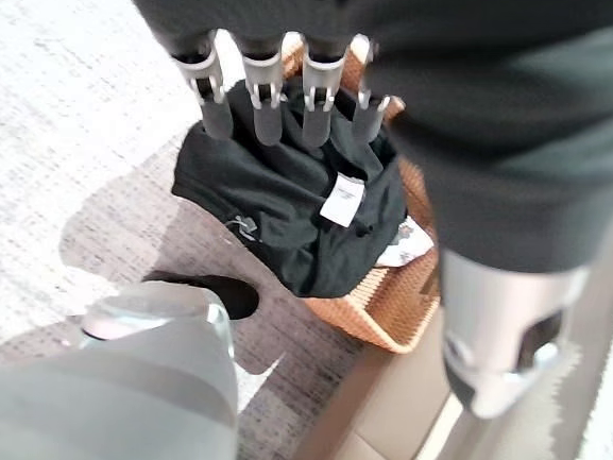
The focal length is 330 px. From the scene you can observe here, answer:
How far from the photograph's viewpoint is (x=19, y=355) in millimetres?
448

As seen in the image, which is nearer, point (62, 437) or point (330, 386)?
point (62, 437)

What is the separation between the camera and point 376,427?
38.5 cm

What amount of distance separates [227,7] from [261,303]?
0.547 m

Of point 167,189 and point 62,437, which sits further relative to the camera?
point 167,189

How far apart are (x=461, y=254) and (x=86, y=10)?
725 millimetres

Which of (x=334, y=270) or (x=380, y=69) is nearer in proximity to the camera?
(x=380, y=69)

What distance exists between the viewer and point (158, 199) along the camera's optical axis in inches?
21.52

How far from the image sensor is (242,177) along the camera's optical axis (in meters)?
0.360

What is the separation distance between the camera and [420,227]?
0.598 meters

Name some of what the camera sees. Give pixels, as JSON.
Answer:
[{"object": "black garment", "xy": [275, 190]}]

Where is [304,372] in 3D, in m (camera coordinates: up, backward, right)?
(-0.256, -0.590, -0.004)

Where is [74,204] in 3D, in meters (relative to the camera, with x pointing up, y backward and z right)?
(0.038, -0.501, -0.348)

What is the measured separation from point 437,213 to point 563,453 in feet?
1.341

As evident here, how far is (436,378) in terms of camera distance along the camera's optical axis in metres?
0.423

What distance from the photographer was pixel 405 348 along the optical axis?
0.421 meters

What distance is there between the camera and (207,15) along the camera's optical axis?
0.074 meters

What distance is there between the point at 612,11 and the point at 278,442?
64.7 centimetres
